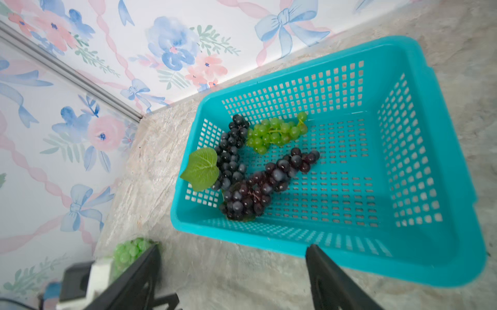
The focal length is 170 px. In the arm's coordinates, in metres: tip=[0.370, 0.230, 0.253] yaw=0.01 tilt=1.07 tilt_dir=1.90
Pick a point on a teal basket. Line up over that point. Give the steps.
Teal basket: pixel (384, 199)
Spot straight below the gripper: (298, 258)
Offset right in the picture: about 0.109 m
Offset up in the picture: about 0.070 m
Picture right, in the arm's axes = (cos(yaw), sin(yaw)) = (cos(0.01), sin(0.01)) = (1.000, 0.010)
Picture up, in the arm's axes = (-sin(yaw), cos(yaw)) = (-0.010, 1.000)
Move = offset right * picture right + offset up * picture up = 0.109 * (1.000, 0.010) + 0.070 * (-0.010, 1.000) = (0.108, 0.071) m
Goal = tip + move = (0.370, 0.230) + (0.108, 0.071) = (0.478, 0.301) m
Distance to move = sqrt(0.108^2 + 0.071^2) = 0.129 m
Lined up before the move (within 0.02 m)? 0.129 >= 0.02, so no
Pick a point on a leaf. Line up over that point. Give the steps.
Leaf: pixel (201, 173)
Spot straight below the gripper: (298, 258)
Offset right in the picture: about -0.145 m
Offset up in the picture: about 0.119 m
Picture right, in the arm's axes = (cos(yaw), sin(yaw)) = (cos(0.01), sin(0.01)) = (1.000, 0.010)
Picture up, in the arm's axes = (-sin(yaw), cos(yaw)) = (-0.010, 1.000)
Move = offset right * picture right + offset up * picture up = -0.145 * (1.000, 0.010) + 0.119 * (-0.010, 1.000) = (-0.146, 0.118) m
Goal = tip + move = (0.370, 0.230) + (-0.146, 0.118) = (0.224, 0.348) m
Distance to move = sqrt((-0.146)^2 + 0.118^2) = 0.188 m
Lined up before the move (within 0.02 m)? 0.188 >= 0.02, so no
